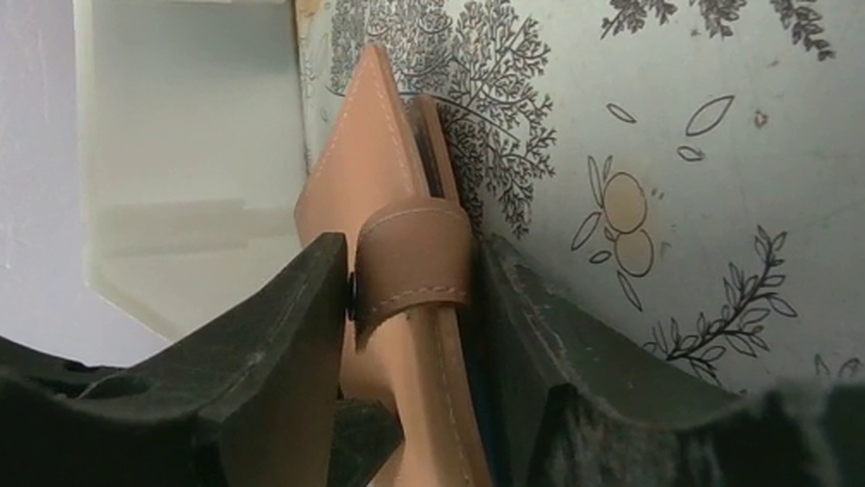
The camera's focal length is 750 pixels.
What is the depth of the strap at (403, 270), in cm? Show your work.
Real span ~ 2.2 cm
Edges: (356, 270), (470, 270)
Span in pixels = 470 - 356 = 114 px
Distance = focal length * real span / span in pixels = 750 * 2.2 / 114 = 14.5 cm
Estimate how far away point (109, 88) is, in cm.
24.9
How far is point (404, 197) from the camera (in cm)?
14.8
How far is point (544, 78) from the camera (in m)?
0.136
